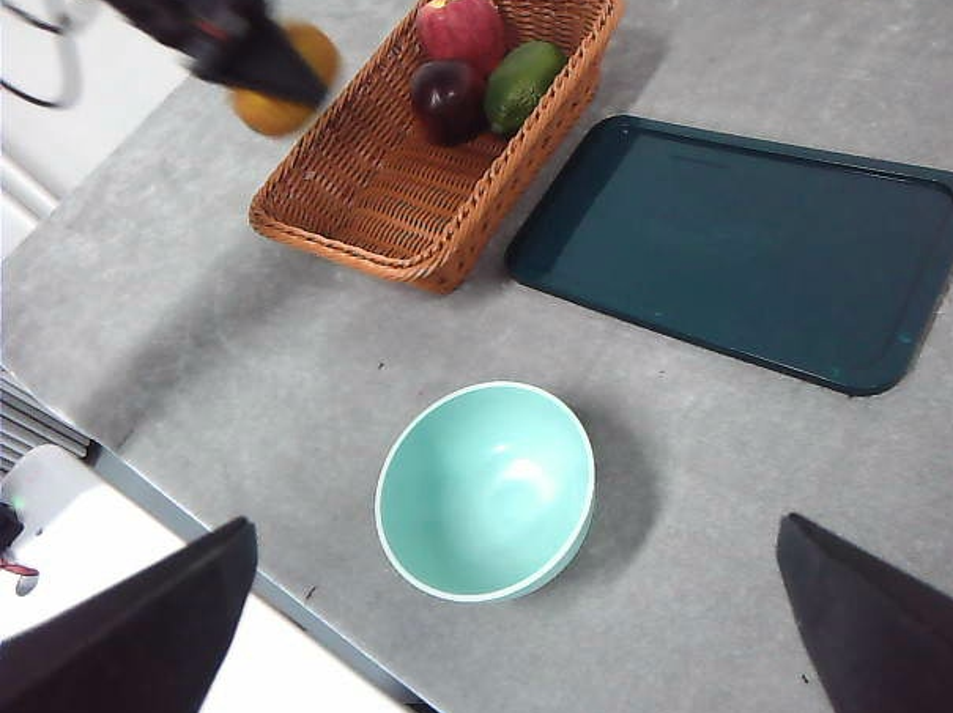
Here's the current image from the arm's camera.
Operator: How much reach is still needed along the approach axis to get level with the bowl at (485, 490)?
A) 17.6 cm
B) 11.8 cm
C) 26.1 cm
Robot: C) 26.1 cm
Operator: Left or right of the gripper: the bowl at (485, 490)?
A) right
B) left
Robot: B) left
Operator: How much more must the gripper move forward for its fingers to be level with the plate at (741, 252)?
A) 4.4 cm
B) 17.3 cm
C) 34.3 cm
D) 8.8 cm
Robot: C) 34.3 cm
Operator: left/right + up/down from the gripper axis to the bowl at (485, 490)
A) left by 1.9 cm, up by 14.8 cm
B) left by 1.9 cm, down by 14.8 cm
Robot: B) left by 1.9 cm, down by 14.8 cm
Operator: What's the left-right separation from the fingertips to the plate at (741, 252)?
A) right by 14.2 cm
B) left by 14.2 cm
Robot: A) right by 14.2 cm
